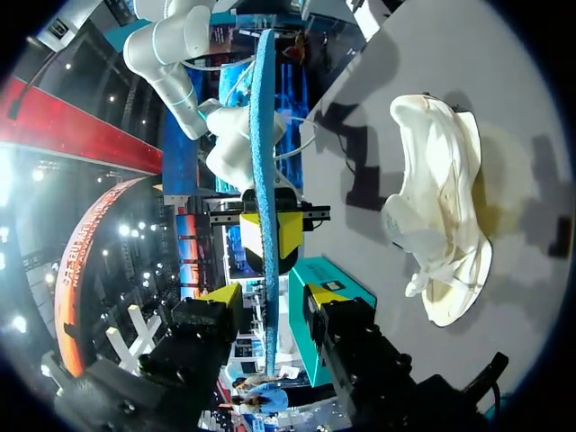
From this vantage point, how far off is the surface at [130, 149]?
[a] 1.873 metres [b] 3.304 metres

b

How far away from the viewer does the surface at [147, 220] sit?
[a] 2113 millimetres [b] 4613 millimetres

b

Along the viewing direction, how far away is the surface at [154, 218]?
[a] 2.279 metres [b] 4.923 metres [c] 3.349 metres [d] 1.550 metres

b

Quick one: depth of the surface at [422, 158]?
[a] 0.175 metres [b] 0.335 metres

a

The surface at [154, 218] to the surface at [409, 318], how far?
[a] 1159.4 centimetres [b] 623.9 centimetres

b

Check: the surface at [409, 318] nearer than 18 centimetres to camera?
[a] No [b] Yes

a

